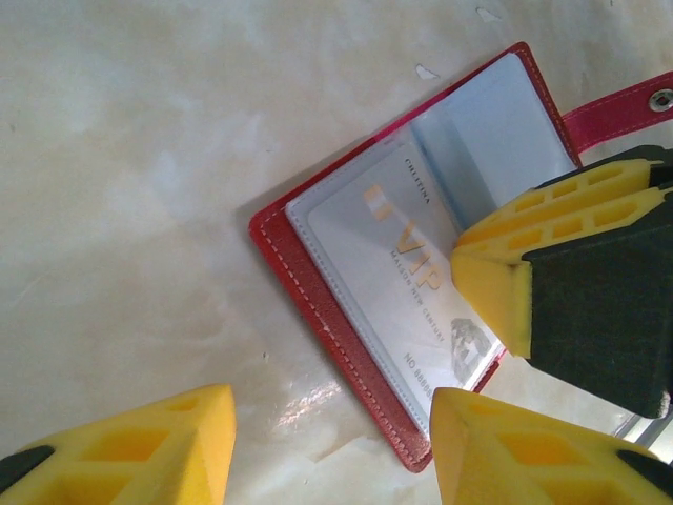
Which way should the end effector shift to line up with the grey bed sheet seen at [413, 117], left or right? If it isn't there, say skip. skip
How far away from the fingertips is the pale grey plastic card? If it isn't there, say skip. around 5.7 cm
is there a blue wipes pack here no
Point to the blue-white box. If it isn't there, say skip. skip
